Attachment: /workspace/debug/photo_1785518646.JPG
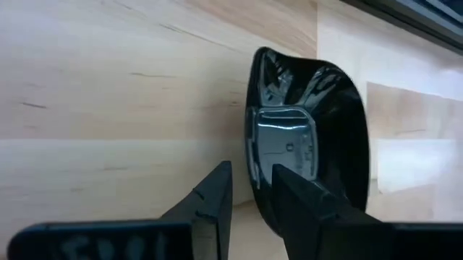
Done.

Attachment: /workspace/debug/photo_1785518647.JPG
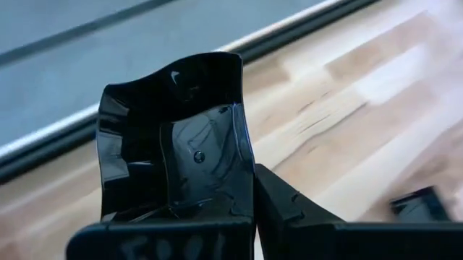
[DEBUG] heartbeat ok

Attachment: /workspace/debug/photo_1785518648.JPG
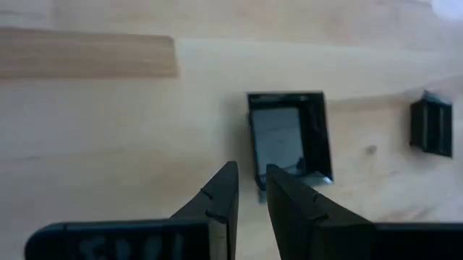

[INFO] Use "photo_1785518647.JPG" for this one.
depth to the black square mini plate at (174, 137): 141 mm
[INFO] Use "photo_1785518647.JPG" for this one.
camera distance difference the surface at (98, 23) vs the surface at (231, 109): 1217 mm
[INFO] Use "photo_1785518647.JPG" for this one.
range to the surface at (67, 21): 1338 mm
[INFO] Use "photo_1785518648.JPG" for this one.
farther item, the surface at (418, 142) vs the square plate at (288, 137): the surface at (418, 142)
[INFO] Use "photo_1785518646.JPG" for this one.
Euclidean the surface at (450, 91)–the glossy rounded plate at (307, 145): 241 mm
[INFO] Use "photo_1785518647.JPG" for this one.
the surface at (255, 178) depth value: 88 mm
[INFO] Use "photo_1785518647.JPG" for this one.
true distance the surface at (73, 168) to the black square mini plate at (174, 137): 178 mm
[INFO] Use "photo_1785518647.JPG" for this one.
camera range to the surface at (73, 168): 250 mm
